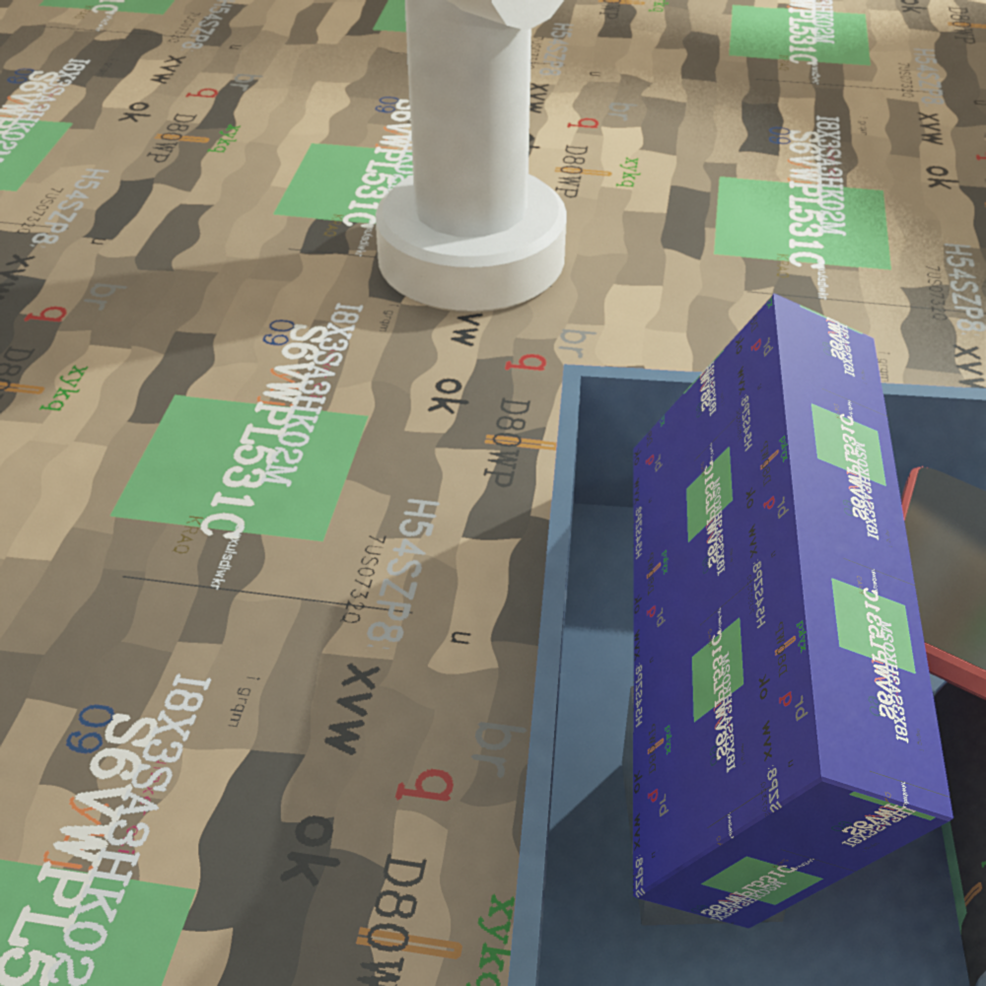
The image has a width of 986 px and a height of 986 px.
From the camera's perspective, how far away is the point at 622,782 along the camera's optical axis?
1.568 ft

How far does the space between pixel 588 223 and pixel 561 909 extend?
0.44 metres

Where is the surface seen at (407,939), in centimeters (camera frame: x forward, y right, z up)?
(43.7, -2.8, -14.8)

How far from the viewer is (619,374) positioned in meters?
0.54

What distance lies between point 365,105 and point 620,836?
56.9 cm

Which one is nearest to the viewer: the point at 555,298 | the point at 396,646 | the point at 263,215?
the point at 396,646

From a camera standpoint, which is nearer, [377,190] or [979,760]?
[979,760]

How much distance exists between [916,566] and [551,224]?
335 mm

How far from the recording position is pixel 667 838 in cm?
37.0

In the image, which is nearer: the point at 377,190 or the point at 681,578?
the point at 681,578

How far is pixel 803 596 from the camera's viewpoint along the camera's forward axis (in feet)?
1.14

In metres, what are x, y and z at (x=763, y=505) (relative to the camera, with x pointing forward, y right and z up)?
(0.383, 0.079, -0.004)

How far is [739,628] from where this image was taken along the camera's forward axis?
37.3 cm

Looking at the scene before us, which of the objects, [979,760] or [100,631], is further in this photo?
[100,631]

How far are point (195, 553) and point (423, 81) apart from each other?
0.836 ft

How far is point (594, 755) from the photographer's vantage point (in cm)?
48.7

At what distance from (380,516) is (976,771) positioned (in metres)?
0.28

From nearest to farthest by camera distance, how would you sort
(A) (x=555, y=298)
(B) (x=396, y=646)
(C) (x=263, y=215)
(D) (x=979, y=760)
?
(D) (x=979, y=760)
(B) (x=396, y=646)
(A) (x=555, y=298)
(C) (x=263, y=215)

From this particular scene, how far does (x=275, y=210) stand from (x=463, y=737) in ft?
1.29

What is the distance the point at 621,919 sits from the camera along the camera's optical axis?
439 mm

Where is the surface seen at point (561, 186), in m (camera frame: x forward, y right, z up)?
(0.791, 0.041, 0.184)

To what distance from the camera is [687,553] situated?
1.369 ft

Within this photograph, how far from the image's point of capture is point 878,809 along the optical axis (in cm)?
32.4
